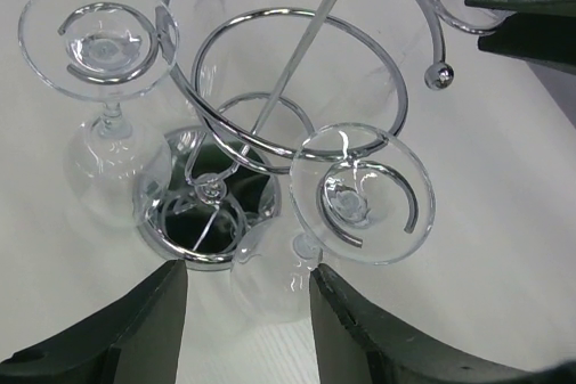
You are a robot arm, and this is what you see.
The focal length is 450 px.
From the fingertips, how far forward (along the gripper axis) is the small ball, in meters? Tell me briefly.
Estimated 0.114 m.
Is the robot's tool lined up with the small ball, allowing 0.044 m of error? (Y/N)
N
